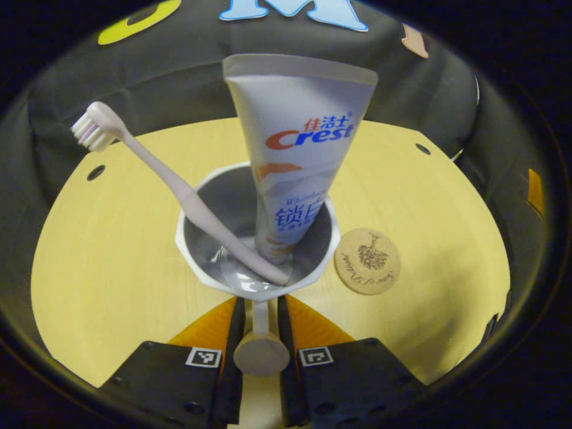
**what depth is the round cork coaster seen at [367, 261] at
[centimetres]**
21.1 cm.

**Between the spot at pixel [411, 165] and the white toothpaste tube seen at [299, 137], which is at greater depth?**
The spot at pixel [411, 165].

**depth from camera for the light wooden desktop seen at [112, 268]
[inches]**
6.3 in.

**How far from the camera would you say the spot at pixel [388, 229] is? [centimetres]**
24.7 cm.

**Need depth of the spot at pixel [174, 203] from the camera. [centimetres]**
23.3 cm.

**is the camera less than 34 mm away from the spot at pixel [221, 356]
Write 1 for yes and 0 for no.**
0

